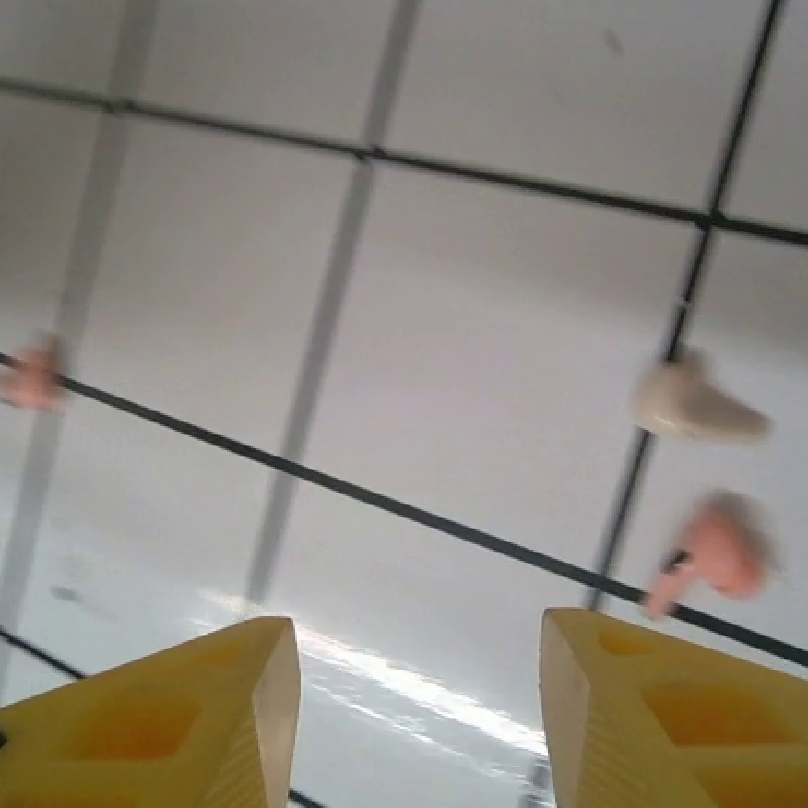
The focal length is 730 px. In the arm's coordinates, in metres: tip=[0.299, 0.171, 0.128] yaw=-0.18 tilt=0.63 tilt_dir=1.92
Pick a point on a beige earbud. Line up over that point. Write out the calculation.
Beige earbud: pixel (696, 403)
Where the gripper would land: (559, 533)
Error right in the image ≈ 0.036 m
Error up in the image ≈ 0.034 m
Image right, in the arm's axes = (cos(yaw), sin(yaw)) = (cos(-0.18), sin(-0.18)) = (0.984, -0.179)
Image up, in the arm's axes = (-sin(yaw), cos(yaw)) = (0.179, 0.984)
Move = error right · image right + error up · image up = 0.036 · (0.984, -0.179) + 0.034 · (0.179, 0.984) = (0.042, 0.027) m
Target = tip + move = (0.299, 0.171) + (0.042, 0.027) = (0.341, 0.198) m
Distance to move = √(0.042² + 0.027²) = 0.050 m
Lined up before the move (within 0.02 m)? 0.050 ≥ 0.02, so no
